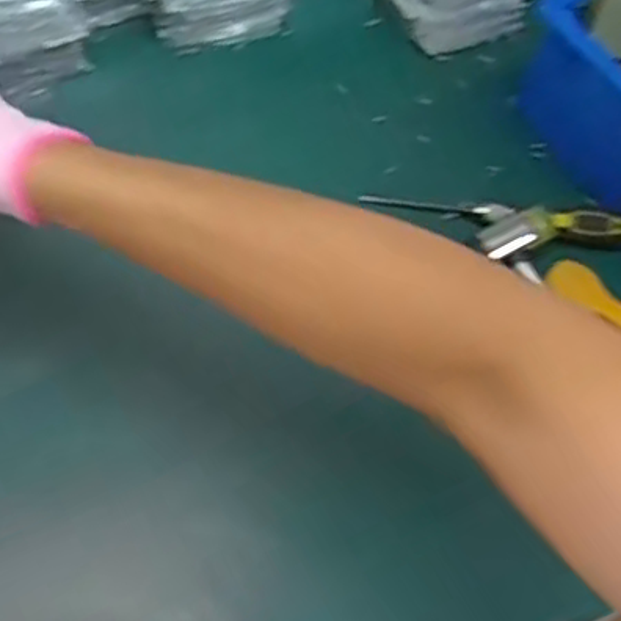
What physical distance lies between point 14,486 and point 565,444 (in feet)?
1.08

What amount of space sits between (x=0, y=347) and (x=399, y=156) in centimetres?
28.9

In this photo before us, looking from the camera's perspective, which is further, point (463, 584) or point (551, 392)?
point (463, 584)

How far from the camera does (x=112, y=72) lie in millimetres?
589

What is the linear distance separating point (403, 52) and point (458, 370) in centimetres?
37.6

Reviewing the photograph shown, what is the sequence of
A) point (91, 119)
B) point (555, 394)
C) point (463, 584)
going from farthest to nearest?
point (91, 119) > point (463, 584) > point (555, 394)

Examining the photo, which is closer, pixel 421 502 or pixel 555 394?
pixel 555 394

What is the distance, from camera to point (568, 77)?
1.934 feet

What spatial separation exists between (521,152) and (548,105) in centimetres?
3.3

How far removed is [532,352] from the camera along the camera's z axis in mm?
319

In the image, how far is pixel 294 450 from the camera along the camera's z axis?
20.46 inches

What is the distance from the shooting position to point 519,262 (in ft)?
1.79

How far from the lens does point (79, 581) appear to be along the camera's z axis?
0.50 metres

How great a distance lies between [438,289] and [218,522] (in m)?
0.25

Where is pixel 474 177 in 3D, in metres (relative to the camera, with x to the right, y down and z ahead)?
(0.104, -0.087, 0.607)

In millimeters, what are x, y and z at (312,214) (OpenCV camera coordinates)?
(0, -38, 350)

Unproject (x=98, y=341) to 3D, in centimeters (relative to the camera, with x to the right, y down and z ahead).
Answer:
(-13.2, 1.9, 52.8)

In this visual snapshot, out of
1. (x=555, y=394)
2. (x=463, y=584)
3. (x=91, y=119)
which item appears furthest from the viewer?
(x=91, y=119)

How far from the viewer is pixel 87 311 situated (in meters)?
0.53

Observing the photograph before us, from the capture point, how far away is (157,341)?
0.53 meters

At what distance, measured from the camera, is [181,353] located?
529 millimetres

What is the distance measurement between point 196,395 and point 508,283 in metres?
0.25
